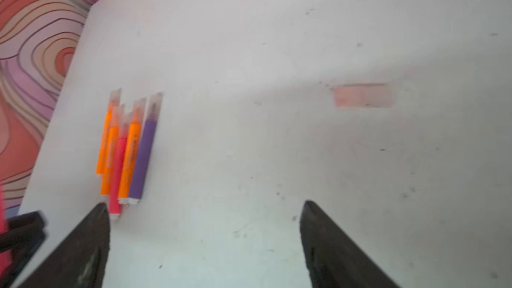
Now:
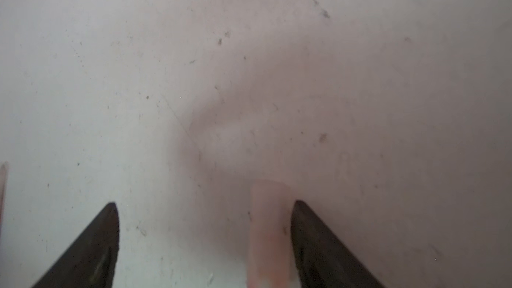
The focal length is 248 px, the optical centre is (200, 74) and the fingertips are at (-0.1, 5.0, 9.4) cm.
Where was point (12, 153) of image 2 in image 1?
[166, 87]
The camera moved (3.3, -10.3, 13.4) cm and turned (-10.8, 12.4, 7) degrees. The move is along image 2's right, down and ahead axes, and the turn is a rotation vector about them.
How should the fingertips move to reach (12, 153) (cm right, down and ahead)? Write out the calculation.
Match in image 1: (166, 87)
Lens distortion: small
Corrected for the turn = (166, 87) rotated by (10.8, -12.4, -7) degrees = (107, 47)
Parallax in y = 47 - 153 = -106 px
Pixels from centre = 47 - 74 = -27 px
Depth = (focal length * move down - pixels from centre * move ahead) / parallax = (248 * (-10.3) - (-27) * 13.4) / (-106) = (-2554.4 - (-361.8)) / (-106) = -2192.6 / (-106) = 20.7 cm
Right of the camera: about -15.7 cm
Down from the camera: about 6.2 cm
Offset = (right, down, depth) - fingertips = (-15.7, 6.2, 20.7) - (-0.1, 5.0, 9.4) = (-15.6, 1.2, 11.3) cm
Between the fingers? no
